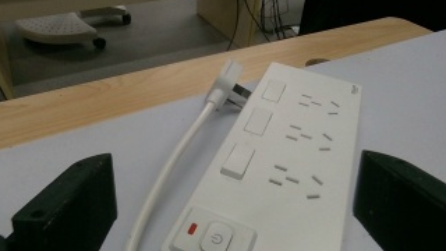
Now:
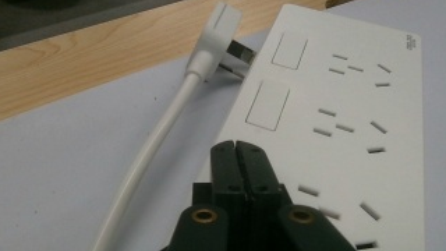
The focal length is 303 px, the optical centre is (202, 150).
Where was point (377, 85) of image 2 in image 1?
[329, 113]
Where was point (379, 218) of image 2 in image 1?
[322, 184]
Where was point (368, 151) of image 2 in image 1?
[319, 149]
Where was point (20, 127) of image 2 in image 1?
[92, 133]
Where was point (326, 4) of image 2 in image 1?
[306, 64]
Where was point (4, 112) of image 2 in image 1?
[74, 126]
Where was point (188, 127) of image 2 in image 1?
[205, 137]
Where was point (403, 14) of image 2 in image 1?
[359, 73]
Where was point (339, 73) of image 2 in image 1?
[305, 105]
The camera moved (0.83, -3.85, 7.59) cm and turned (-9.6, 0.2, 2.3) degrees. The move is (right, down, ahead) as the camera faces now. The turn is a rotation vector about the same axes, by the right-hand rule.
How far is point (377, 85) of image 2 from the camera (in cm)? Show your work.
Match in image 1: (329, 113)
Lens distortion: small
Without the rotation = (329, 113) rotated by (9.6, -0.2, -2.3) degrees = (330, 55)
Parallax in x = 330 - 377 = -47 px
Pixels from centre = 330 - 202 = 128 px
Depth = (focal length × move right - pixels from centre × move ahead) / parallax = (303 × 0.83 - 128 × 7.59) / (-47) = (251.49 - 971.52) / (-47) = -720.03 / (-47) = 15.3 cm
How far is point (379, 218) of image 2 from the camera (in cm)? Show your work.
Match in image 1: (322, 184)
Lens distortion: small
Without the rotation = (322, 184) rotated by (9.6, -0.2, -2.3) degrees = (321, 128)
Parallax in y = 128 - 218 = -90 px
Pixels from centre = 128 - 150 = -22 px
Depth = (focal length × move down - pixels from centre × move ahead) / parallax = (303 × (-3.85) - (-22) × 7.59) / (-90) = (-1166.55 - (-166.98)) / (-90) = -999.57 / (-90) = 11.1 cm
